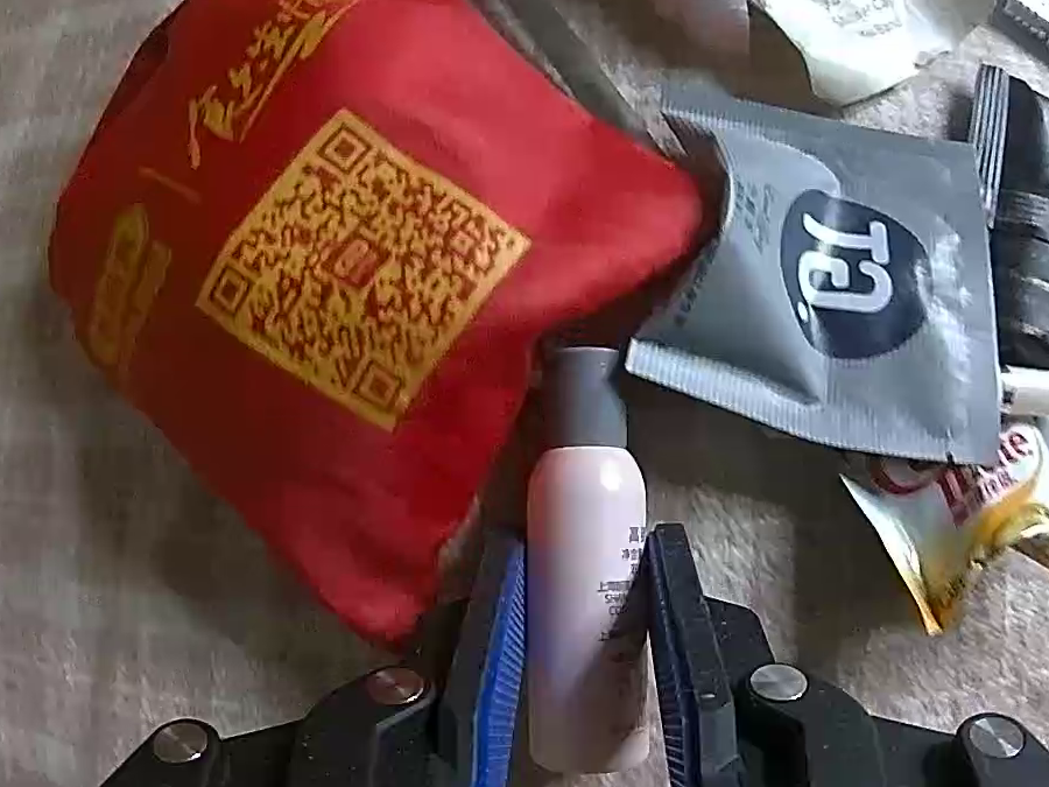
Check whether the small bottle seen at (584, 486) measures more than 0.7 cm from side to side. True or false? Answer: true
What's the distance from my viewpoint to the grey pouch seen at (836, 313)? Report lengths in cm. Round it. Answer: approx. 13 cm
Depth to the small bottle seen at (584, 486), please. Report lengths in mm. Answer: approx. 115 mm
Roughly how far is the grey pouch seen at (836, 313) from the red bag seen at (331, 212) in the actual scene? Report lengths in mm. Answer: approx. 93 mm
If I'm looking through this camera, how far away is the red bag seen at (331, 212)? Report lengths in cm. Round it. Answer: approx. 11 cm
